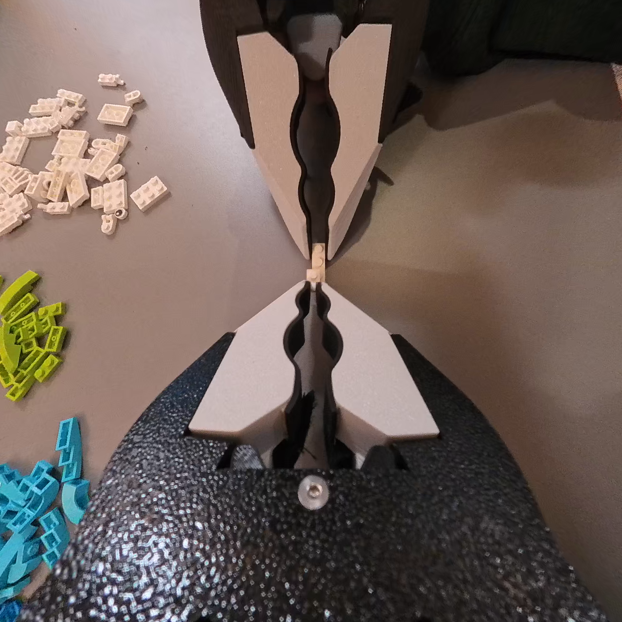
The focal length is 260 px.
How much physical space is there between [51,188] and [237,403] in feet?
0.788

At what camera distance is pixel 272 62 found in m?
0.112

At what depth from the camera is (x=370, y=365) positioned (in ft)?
0.271

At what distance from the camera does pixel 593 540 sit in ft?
0.389

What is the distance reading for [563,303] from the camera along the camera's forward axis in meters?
0.144

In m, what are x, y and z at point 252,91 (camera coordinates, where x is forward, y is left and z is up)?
(0.117, 0.026, 0.099)

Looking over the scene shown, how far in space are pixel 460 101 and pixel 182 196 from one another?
0.207m

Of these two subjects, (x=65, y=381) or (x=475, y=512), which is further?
(x=65, y=381)

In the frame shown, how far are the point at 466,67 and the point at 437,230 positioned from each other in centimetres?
12.0

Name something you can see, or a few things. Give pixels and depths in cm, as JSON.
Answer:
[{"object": "grey table", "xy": [471, 303], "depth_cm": 14.9}]

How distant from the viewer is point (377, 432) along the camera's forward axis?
0.210 feet

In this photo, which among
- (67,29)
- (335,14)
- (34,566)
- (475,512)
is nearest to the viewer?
(475,512)

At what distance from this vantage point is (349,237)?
6.57 inches

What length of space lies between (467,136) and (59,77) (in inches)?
13.58

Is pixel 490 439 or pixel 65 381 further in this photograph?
pixel 65 381

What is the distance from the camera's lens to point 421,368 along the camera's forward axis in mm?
82

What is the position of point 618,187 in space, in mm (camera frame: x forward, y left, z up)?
(156, -183, 74)

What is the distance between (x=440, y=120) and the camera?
0.180 meters
